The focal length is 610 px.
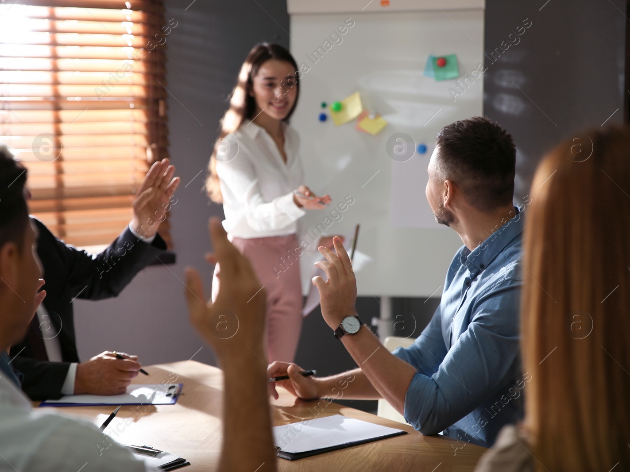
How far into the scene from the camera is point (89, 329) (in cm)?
304

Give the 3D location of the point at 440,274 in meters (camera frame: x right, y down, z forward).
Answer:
(0.60, 0.18, 2.93)

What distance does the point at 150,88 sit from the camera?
317 centimetres

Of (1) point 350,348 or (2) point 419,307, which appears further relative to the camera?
(2) point 419,307

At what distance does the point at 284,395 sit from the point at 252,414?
3.22 ft

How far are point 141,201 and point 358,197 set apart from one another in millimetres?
1226

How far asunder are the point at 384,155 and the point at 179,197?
1134mm

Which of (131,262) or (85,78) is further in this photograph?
(85,78)

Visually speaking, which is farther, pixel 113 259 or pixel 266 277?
pixel 266 277

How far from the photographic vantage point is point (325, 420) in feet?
4.61

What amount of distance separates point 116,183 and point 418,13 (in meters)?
1.69

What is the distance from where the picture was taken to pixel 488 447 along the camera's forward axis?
1.35 metres

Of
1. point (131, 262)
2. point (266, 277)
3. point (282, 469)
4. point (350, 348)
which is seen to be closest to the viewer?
point (282, 469)

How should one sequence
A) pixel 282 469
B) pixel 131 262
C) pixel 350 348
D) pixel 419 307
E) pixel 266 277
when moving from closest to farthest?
1. pixel 282 469
2. pixel 350 348
3. pixel 131 262
4. pixel 266 277
5. pixel 419 307

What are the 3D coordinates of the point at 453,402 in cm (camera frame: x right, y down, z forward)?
(30, 36, 134)

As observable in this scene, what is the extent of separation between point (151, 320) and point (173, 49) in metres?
1.42

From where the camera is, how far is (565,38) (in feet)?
9.40

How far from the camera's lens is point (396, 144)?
2.91m

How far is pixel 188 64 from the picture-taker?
127 inches

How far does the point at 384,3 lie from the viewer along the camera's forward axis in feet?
9.30

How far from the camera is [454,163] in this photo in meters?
1.64

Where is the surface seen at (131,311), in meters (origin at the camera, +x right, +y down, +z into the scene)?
(-0.94, 0.39, 3.16)

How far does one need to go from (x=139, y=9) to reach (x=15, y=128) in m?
0.86
